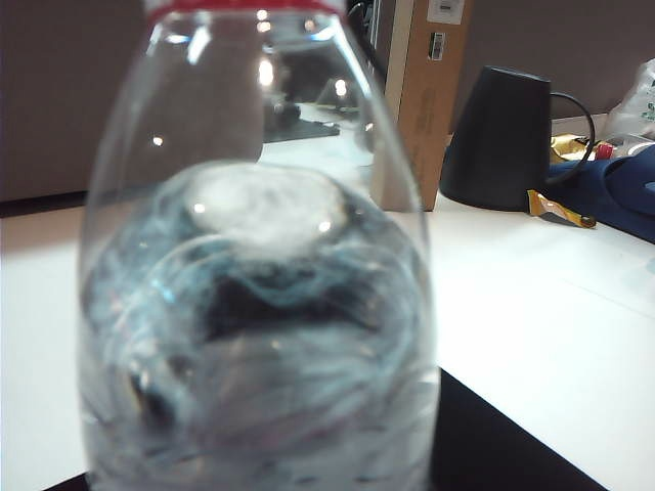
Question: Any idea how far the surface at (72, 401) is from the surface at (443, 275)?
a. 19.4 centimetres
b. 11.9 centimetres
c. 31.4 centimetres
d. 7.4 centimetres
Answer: c.

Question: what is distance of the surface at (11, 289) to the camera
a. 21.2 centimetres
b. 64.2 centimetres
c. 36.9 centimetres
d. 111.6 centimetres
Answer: c.

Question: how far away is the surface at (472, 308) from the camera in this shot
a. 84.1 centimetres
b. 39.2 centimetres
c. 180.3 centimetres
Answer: b.

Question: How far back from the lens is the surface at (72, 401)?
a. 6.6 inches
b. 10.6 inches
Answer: b.

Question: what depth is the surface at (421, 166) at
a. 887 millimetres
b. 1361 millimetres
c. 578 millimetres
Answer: c.

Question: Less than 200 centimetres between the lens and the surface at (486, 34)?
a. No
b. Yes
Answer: b.

